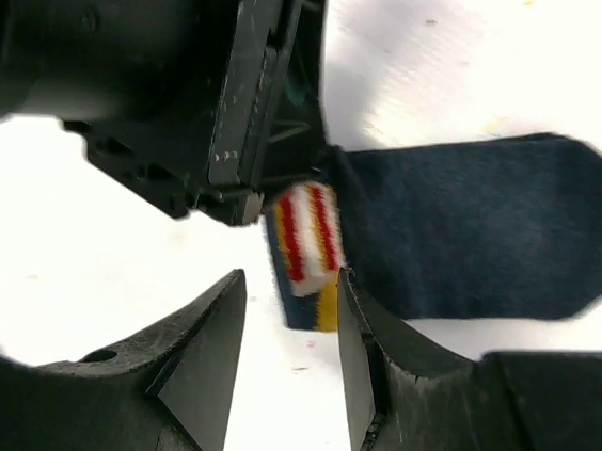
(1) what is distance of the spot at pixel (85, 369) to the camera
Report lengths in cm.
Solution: Looks like 6.3 centimetres.
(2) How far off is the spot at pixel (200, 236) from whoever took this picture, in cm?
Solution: The depth is 21.9 centimetres.
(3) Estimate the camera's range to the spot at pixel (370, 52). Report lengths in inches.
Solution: Somewhere near 7.9 inches.
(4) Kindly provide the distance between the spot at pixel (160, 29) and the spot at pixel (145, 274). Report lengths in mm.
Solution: About 166 millimetres, straight-line.
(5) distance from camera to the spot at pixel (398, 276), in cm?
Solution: Roughly 19.6 centimetres.
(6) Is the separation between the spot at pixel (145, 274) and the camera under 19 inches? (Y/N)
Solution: Y
